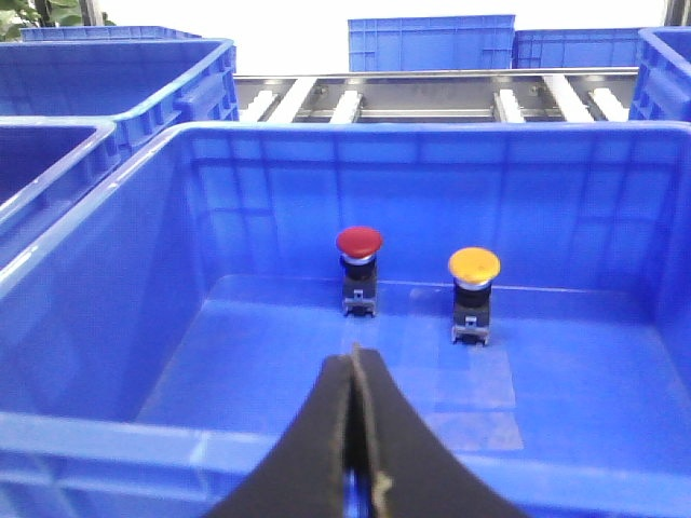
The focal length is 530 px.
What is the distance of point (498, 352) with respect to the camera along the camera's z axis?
0.408 metres

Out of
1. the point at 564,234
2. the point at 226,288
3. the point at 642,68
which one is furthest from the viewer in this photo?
the point at 642,68

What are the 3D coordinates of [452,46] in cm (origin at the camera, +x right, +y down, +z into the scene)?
(19.9, -38.9, 102.8)

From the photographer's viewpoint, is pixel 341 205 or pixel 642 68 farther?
pixel 642 68

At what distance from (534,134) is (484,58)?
716 mm

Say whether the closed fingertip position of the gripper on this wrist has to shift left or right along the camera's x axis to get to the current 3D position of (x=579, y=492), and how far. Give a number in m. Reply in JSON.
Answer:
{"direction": "right", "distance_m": 0.070}

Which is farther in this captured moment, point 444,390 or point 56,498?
point 444,390

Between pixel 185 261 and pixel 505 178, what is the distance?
26.7 centimetres

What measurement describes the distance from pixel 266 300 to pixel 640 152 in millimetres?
320

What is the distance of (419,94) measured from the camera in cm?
94.2

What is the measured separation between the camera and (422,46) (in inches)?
40.76

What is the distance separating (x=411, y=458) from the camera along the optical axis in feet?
0.244

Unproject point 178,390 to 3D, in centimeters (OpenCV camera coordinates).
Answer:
(-12.7, 10.6, 39.5)

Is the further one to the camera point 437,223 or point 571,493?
point 437,223

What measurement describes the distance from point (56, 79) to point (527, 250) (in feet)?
2.157

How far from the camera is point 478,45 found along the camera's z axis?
102.3 centimetres

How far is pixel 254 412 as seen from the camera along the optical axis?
0.379m

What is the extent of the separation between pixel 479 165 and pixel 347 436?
1.148ft

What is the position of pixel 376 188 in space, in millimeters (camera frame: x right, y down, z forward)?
(21, -49, 431)

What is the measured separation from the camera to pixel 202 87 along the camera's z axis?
1.872 feet

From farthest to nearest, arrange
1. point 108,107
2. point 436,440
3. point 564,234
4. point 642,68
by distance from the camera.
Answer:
point 108,107 > point 642,68 > point 564,234 > point 436,440

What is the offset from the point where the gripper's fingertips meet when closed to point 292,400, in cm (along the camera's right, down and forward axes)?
(-4.3, 8.0, 26.9)

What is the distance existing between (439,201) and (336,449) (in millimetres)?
367

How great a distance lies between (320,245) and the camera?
472mm

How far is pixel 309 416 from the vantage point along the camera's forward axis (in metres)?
0.087

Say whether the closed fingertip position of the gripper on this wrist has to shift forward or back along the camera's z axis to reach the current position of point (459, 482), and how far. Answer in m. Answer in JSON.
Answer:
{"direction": "back", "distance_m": 0.049}

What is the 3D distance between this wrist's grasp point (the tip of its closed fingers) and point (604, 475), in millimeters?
102
